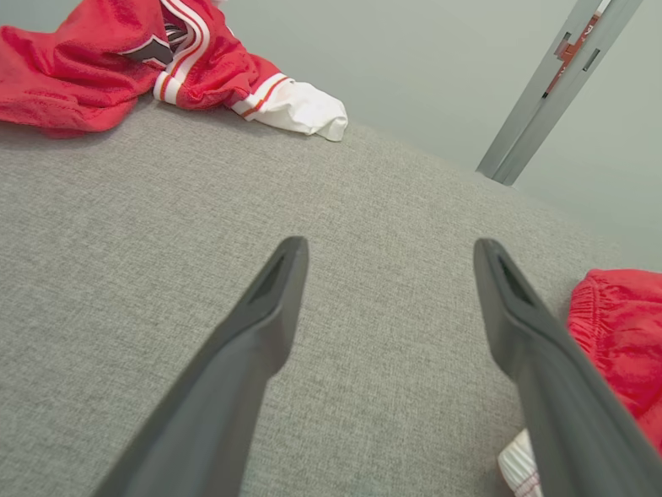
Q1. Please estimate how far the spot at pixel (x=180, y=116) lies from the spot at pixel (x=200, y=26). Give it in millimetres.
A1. 80

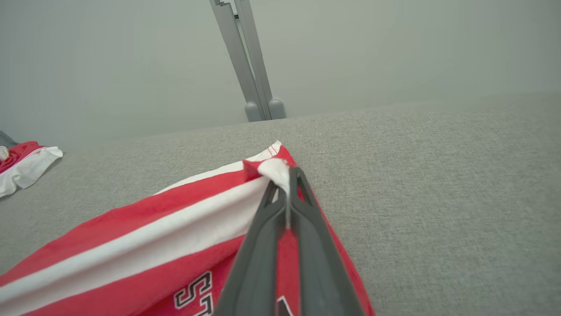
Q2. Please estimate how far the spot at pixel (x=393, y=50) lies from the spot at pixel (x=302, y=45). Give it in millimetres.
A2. 201

